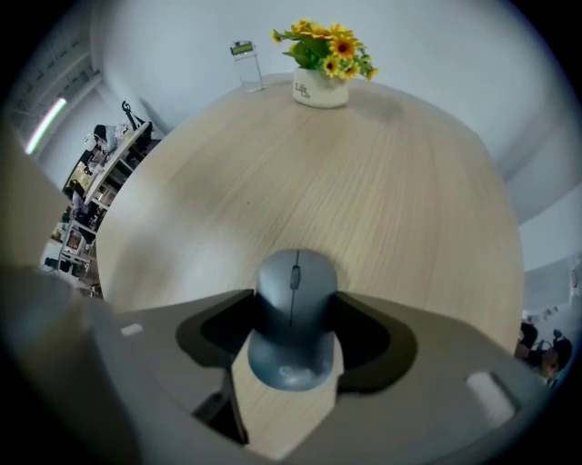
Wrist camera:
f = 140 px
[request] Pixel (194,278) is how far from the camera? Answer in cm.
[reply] About 11.9 cm.
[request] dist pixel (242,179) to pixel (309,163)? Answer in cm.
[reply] About 8.7 cm.
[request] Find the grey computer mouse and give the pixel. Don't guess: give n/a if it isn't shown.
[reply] (293,310)
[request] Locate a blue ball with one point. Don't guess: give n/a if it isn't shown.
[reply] n/a
